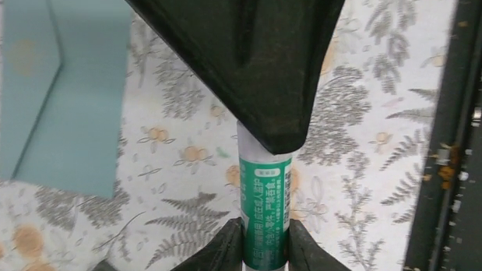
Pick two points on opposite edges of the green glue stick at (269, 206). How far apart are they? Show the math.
True size: about 1.8 cm
Endpoints: (240, 208), (289, 206)
Size in the image = sqrt((289 - 240)^2 + (208 - 206)^2) = 49 px
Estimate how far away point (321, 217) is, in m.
0.292
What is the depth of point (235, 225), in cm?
13.1
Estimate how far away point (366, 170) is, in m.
0.283
